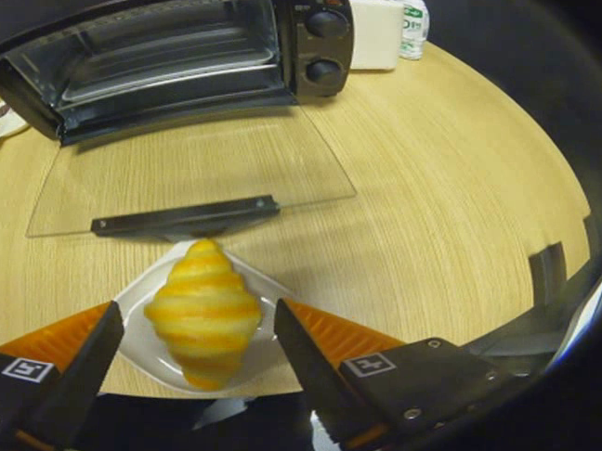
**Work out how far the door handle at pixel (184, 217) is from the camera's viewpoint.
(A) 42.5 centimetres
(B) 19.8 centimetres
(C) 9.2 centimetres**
(B) 19.8 centimetres

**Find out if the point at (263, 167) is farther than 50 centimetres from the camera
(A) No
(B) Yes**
(A) No

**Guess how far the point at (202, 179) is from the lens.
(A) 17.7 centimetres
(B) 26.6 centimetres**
(B) 26.6 centimetres

